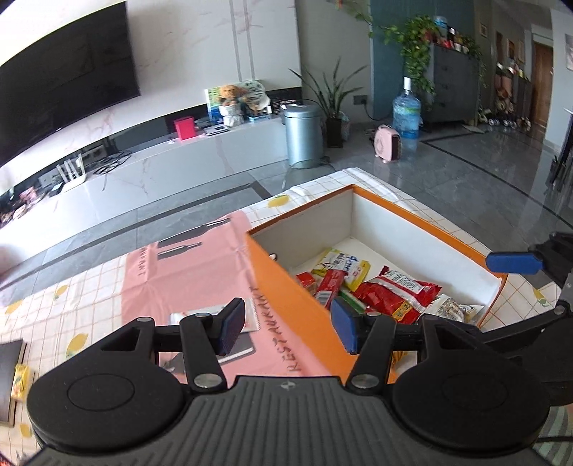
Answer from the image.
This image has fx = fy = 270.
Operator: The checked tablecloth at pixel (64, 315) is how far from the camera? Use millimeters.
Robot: About 386 mm.
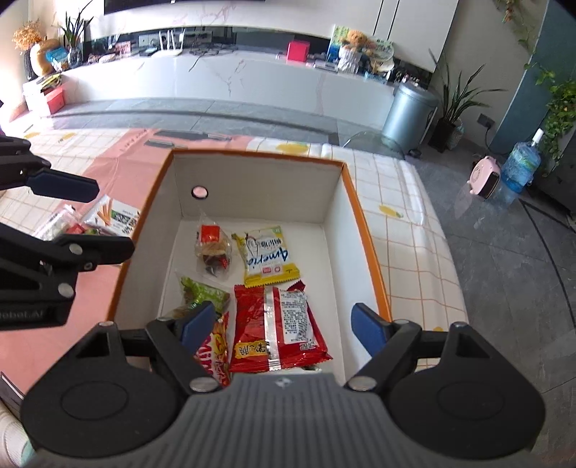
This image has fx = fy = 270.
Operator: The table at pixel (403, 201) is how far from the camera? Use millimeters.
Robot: About 471 mm.
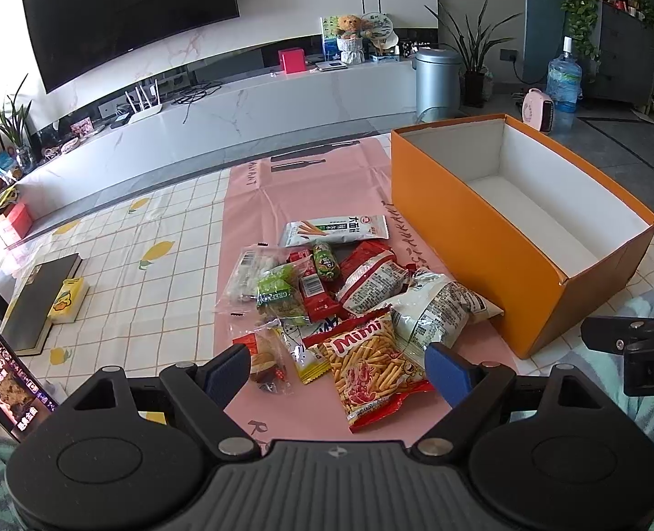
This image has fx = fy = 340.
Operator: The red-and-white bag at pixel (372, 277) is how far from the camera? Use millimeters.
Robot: About 353 mm.
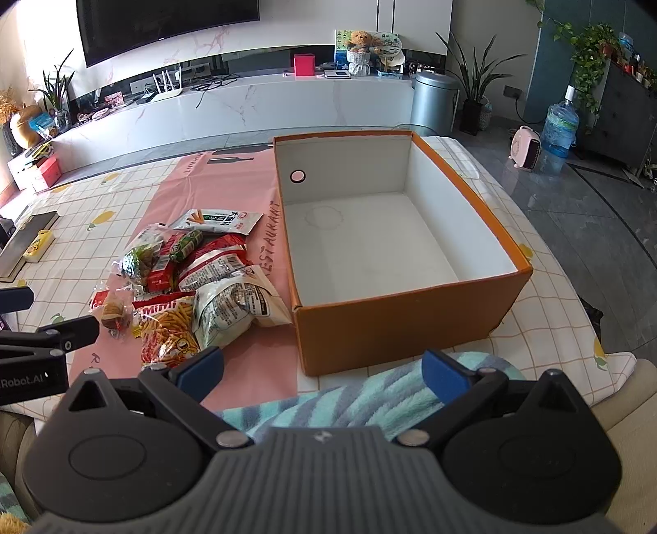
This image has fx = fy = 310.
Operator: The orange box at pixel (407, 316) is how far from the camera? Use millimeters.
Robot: About 243 mm.
